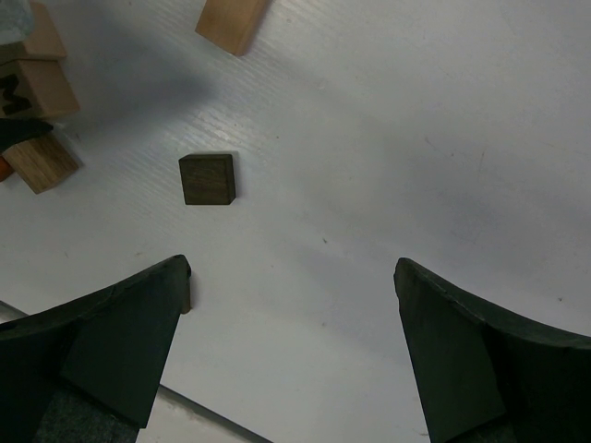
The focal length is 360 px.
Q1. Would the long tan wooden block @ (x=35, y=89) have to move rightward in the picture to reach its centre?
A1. yes

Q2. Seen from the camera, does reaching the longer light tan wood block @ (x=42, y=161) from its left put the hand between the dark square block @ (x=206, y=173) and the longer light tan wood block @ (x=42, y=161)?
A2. no

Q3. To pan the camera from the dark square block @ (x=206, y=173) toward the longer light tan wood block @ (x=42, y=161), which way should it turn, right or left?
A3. left

